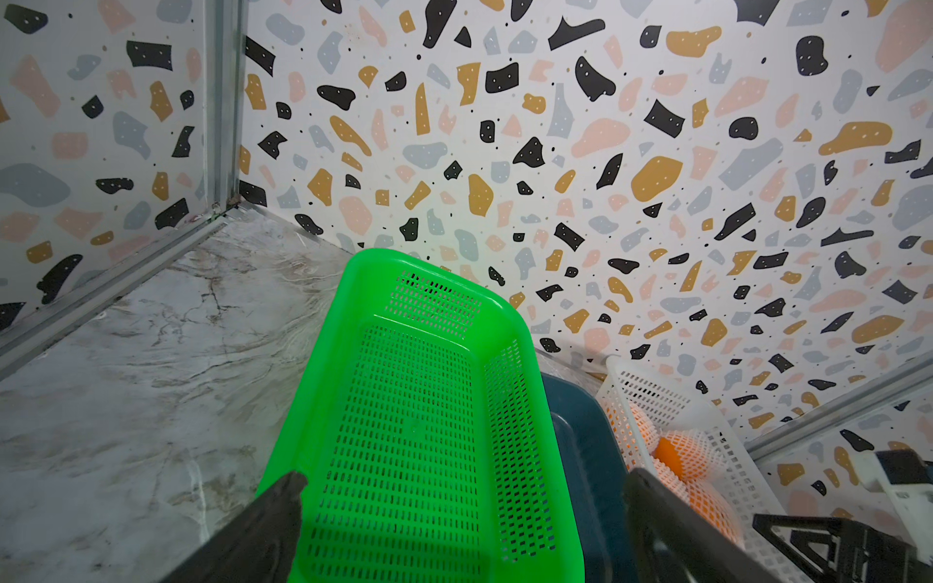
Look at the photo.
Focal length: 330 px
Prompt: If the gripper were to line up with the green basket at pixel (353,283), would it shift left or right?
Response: left

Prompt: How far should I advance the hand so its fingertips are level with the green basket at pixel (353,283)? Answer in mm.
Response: about 282 mm

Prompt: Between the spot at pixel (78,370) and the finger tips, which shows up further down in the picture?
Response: the finger tips

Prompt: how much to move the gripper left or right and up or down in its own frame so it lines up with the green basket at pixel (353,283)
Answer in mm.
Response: 123 mm left; 63 mm down

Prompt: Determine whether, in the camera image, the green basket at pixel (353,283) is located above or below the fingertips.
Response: above

